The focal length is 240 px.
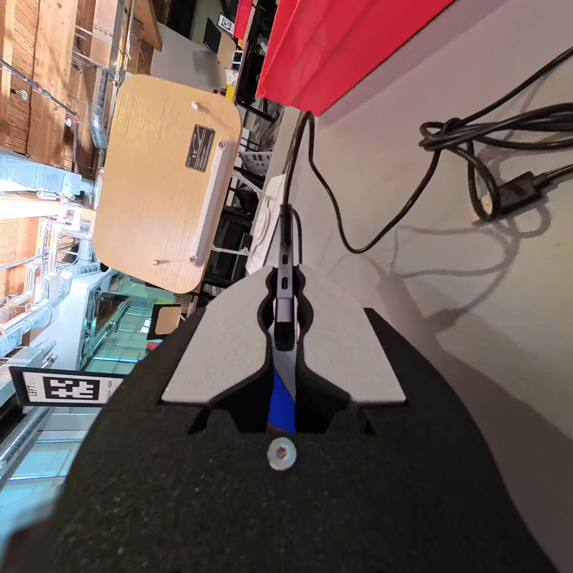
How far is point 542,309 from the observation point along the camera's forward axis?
0.10m

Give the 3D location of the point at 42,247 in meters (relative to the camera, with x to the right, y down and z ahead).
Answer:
(-4.139, -0.656, 4.078)

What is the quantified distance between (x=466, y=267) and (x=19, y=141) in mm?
5852

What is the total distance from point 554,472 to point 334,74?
14.61 inches

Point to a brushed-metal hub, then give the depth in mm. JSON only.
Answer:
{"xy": [286, 297], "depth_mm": 105}

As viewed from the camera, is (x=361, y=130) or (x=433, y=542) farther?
(x=361, y=130)

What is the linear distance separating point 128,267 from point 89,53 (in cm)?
613.5

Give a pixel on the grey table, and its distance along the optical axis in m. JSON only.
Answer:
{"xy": [449, 356], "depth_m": 0.132}

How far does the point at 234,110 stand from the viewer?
1.276 ft

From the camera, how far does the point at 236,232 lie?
1.74m

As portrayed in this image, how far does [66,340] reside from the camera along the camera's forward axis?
470.8cm

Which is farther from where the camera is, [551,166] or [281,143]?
[281,143]

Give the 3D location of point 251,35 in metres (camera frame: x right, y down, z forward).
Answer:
(-0.325, -2.341, 2.246)

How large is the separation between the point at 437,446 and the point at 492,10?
254 mm

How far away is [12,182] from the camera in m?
2.48

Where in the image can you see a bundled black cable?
[483, 140]

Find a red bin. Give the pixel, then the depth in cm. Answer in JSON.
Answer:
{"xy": [325, 53], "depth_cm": 25.0}

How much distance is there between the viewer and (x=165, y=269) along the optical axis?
448 mm

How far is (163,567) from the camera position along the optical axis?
0.04 metres

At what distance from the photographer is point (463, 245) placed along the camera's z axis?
0.14 m

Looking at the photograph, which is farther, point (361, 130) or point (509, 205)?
point (361, 130)
